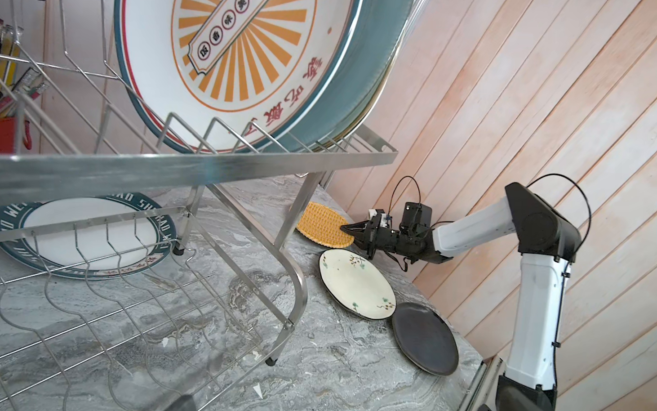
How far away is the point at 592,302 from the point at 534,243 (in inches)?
14.50

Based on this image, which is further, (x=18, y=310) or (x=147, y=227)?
(x=147, y=227)

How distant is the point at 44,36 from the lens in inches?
19.03

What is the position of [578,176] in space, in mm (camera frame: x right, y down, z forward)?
(566, -61, 655)

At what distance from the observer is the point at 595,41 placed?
64.5 centimetres

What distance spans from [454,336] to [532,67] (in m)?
0.63

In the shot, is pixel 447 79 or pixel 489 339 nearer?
pixel 489 339

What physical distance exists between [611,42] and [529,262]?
20.49 inches

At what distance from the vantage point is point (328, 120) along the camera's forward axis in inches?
7.85

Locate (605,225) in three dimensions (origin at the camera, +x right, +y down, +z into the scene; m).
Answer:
(0.608, 0.041, 0.622)

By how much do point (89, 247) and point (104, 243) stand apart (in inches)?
0.79

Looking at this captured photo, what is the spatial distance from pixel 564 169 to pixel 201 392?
2.679 ft

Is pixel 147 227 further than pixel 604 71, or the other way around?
pixel 604 71

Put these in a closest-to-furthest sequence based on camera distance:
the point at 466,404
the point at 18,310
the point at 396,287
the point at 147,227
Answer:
1. the point at 18,310
2. the point at 147,227
3. the point at 466,404
4. the point at 396,287

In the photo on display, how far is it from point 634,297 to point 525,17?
25.07 inches

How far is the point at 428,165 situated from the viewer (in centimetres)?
86.9

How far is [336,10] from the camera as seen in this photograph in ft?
0.62

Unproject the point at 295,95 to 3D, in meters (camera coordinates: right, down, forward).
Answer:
(-0.020, -0.063, 0.198)

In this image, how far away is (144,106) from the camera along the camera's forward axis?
0.790 ft

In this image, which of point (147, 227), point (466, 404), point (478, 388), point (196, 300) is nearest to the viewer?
point (196, 300)

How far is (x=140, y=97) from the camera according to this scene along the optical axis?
0.795 ft

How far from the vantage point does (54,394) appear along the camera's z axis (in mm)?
296

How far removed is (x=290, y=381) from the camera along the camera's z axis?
417mm
